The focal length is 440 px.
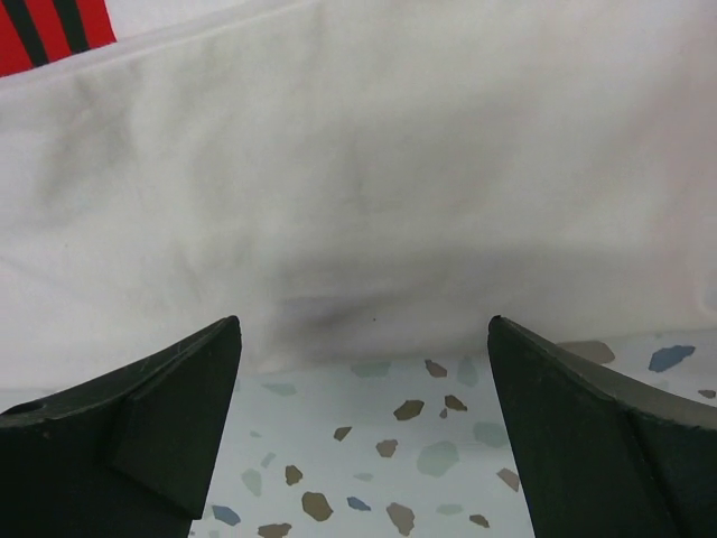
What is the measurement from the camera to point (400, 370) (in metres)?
0.17

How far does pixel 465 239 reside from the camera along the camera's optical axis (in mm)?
152

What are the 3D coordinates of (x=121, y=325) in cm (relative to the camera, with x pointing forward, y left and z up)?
(18.6, 10.5, -2.1)

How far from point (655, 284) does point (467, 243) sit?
2.56 inches

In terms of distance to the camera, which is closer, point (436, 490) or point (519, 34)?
point (519, 34)

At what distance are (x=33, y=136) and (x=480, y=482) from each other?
0.737 ft

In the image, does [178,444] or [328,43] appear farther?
[328,43]

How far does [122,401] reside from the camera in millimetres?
78

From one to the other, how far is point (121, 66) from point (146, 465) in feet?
0.42

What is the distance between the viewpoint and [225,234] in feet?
0.54

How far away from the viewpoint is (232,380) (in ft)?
0.46

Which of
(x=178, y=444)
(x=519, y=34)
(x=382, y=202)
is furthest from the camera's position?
(x=382, y=202)

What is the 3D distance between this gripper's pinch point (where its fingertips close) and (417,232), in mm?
38

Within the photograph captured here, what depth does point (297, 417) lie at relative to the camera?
19.1 centimetres

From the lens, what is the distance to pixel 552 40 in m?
0.13

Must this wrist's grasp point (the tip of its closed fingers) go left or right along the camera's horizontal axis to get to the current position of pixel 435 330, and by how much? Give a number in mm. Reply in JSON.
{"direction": "right", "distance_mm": 27}

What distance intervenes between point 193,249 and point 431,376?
0.343 feet

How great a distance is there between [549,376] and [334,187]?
9.1 centimetres

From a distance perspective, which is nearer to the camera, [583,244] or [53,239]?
[583,244]

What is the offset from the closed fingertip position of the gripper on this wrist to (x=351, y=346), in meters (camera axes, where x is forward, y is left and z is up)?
(0.025, 0.005, -0.010)

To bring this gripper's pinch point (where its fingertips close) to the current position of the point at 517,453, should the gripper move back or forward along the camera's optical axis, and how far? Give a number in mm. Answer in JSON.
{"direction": "back", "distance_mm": 28}

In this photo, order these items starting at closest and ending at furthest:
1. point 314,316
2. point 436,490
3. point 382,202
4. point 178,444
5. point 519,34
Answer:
1. point 178,444
2. point 519,34
3. point 382,202
4. point 314,316
5. point 436,490

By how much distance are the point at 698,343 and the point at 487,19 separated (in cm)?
13.1

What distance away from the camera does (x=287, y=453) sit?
200 millimetres

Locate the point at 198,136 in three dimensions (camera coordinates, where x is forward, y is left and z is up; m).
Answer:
(0.151, 0.058, 0.048)

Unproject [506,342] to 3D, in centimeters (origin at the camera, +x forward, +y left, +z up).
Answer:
(12.9, -4.1, -1.9)

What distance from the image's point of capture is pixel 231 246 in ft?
0.54
